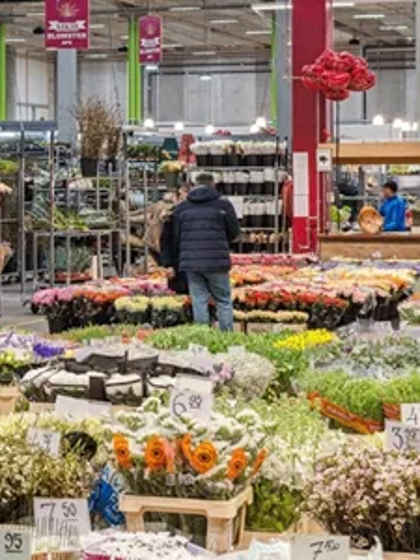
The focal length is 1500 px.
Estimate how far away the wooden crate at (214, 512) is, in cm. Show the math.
Endpoints: (120, 509), (252, 500)
Actual span ~ 32.2 cm
Span in the image = sqrt((252 - 120)**2 + (509 - 500)**2) = 132 px
Distance = focal length * actual span / span in the image = 1500 * 32.2 / 132 = 365.9 cm
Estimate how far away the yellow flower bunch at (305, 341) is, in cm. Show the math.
Endpoints: (274, 346), (335, 334)
Actual span ~ 30.6 cm
Span in the image = sqrt((335 - 274)**2 + (346 - 334)**2) = 62 px
Distance = focal length * actual span / span in the image = 1500 * 30.6 / 62 = 740.3 cm
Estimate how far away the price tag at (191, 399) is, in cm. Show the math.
Endpoints: (192, 375), (192, 418)
Actual span ~ 11.6 cm
Span in the image = 418 - 375 = 43 px
Distance = focal length * actual span / span in the image = 1500 * 11.6 / 43 = 404.7 cm
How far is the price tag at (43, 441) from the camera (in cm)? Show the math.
Endpoints: (26, 438), (61, 438)
Actual span ~ 9.3 cm
Span in the image = 61 - 26 = 35 px
Distance = focal length * actual span / span in the image = 1500 * 9.3 / 35 = 398.6 cm
